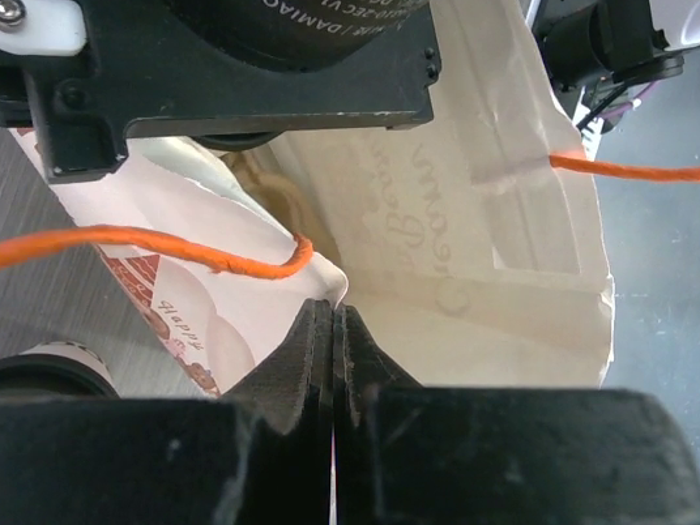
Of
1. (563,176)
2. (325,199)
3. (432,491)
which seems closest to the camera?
(432,491)

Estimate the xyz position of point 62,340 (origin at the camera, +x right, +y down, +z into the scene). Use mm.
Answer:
(-193, 52, 339)

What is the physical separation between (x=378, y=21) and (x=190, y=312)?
0.136 meters

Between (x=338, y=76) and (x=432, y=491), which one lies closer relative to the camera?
(x=432, y=491)

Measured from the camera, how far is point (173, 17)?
0.283 feet

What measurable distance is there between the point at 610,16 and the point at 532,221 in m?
0.259

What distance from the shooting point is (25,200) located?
32.5cm

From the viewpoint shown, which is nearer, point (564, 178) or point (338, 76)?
point (338, 76)

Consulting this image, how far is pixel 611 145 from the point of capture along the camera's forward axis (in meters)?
0.527

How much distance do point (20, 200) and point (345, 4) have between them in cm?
32.8

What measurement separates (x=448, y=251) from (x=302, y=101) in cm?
17.3

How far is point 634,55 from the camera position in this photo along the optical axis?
374 mm

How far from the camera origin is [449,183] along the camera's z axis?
24.6 centimetres

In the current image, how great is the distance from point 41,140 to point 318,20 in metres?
0.047

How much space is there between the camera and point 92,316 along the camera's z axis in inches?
13.60

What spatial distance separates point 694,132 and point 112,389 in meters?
0.640

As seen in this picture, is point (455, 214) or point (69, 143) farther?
point (455, 214)

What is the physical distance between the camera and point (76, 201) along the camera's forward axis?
15.8cm

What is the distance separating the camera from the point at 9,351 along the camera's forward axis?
12.89 inches

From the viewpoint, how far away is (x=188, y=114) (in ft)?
0.288

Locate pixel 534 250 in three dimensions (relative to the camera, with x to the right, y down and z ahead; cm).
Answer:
(8.1, -0.6, 22.7)

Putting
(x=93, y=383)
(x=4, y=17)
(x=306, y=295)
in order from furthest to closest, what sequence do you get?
(x=93, y=383) → (x=306, y=295) → (x=4, y=17)

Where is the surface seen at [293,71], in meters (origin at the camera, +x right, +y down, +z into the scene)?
(-0.011, -0.037, 0.098)
